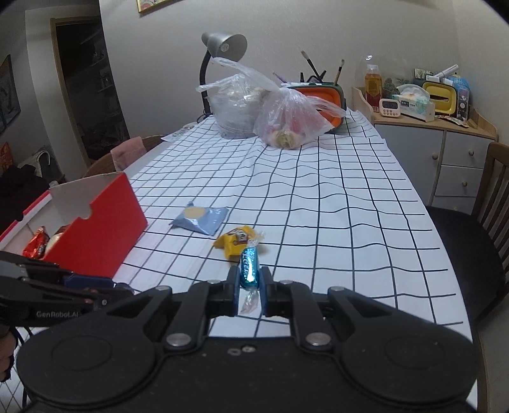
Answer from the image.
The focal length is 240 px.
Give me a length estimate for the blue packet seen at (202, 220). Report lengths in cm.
approximately 6.9 centimetres

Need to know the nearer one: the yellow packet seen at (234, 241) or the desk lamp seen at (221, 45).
the yellow packet

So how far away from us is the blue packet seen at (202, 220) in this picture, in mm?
approximately 370 millimetres

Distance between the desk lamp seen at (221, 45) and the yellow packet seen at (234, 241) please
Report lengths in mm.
approximately 703 millimetres

